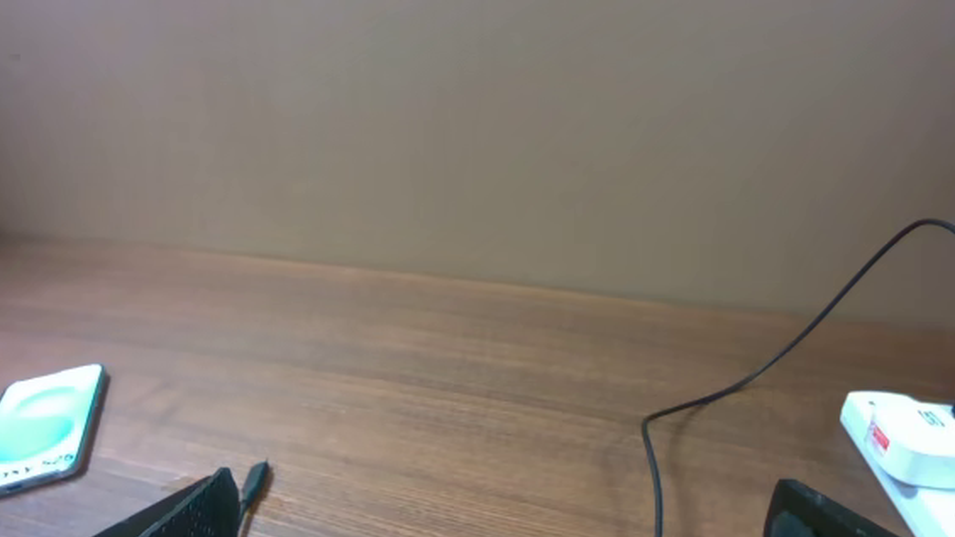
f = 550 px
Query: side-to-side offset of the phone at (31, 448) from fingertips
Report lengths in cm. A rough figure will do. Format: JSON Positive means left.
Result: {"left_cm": 33}
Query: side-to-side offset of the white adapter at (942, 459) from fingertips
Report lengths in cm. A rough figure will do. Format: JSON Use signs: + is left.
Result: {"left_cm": -25}
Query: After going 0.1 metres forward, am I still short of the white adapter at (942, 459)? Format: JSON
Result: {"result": true}
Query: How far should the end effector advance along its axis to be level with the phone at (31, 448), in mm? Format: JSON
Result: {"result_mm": 228}
